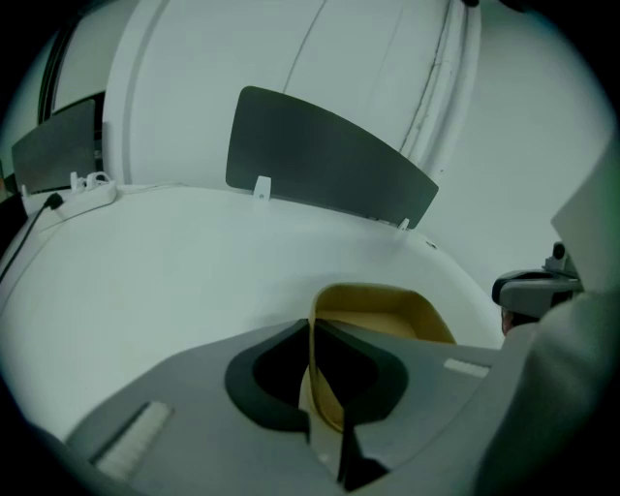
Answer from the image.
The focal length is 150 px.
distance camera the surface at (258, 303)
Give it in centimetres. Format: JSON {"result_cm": 14.4}
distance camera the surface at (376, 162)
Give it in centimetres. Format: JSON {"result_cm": 38.0}
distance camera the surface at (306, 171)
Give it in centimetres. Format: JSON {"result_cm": 35.5}
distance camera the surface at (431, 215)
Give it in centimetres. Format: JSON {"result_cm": 68.4}
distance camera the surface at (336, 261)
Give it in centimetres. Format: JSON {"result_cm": 25.0}
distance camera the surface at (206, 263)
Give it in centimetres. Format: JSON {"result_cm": 15.8}
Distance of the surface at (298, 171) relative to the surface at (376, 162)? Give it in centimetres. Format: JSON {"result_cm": 23.7}
